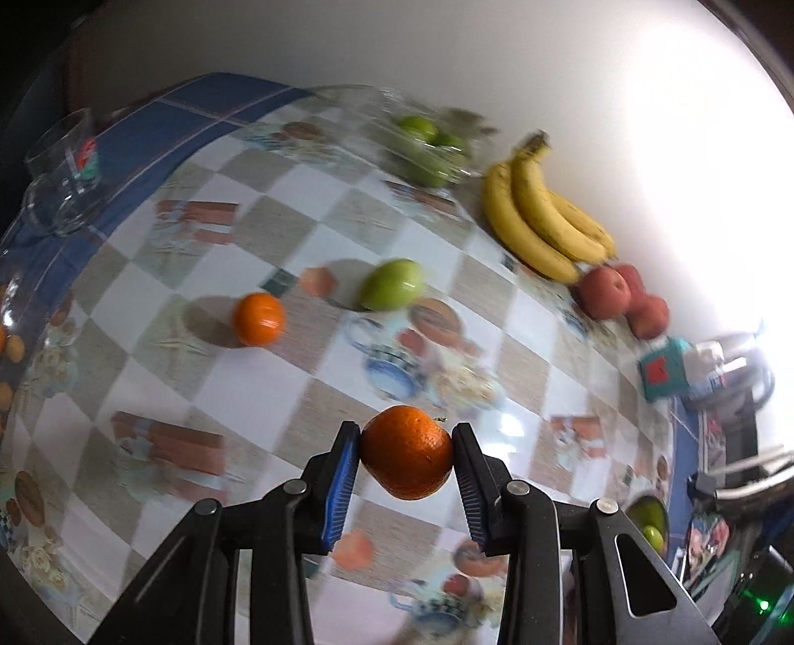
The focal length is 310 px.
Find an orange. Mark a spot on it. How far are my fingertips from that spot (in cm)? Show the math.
Where the fingertips would meet: at (401, 428), depth ≈ 13.1 cm
Orange: at (403, 449), depth ≈ 10.5 cm
Forward = object depth − fingertip depth = 10.5 − 13.1 = -2.6 cm
Right of the fingertips ≈ 0.1 cm
Down from the fingertips ≈ 0.1 cm
Distance = √(forward² + right² + down²) = √((-2.6)² + 0.1² + 0.1²) = 2.6 cm
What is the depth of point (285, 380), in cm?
20.2
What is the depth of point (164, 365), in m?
0.170
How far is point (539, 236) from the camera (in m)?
0.318
